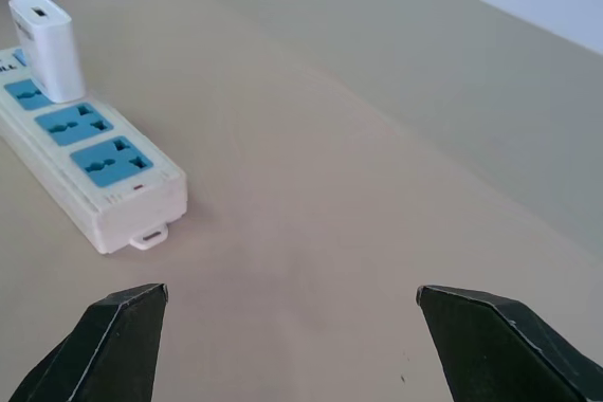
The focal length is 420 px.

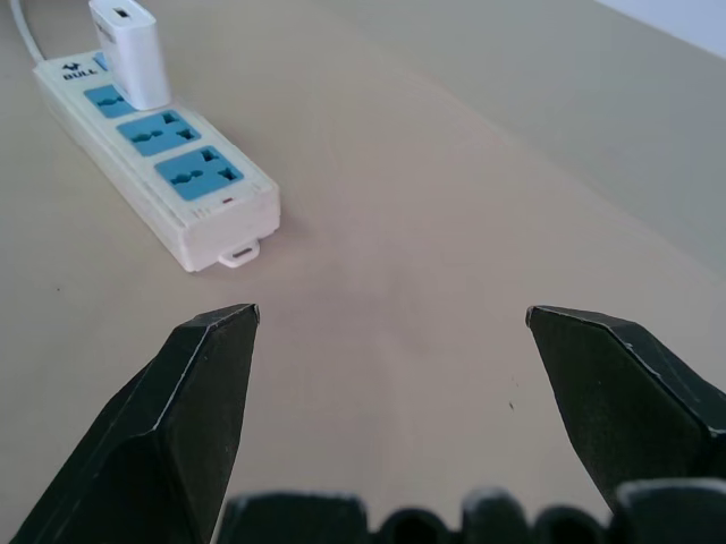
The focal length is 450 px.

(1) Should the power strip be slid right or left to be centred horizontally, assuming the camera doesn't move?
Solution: right
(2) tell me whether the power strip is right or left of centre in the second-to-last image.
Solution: left
